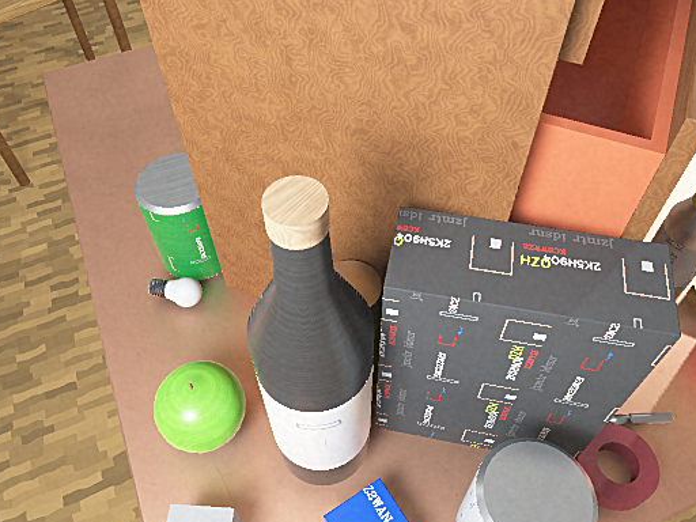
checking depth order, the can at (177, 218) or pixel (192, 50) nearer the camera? pixel (192, 50)
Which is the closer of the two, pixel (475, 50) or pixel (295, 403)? pixel (475, 50)
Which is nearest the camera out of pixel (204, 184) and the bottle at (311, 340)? bottle at (311, 340)
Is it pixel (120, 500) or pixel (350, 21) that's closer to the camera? pixel (350, 21)
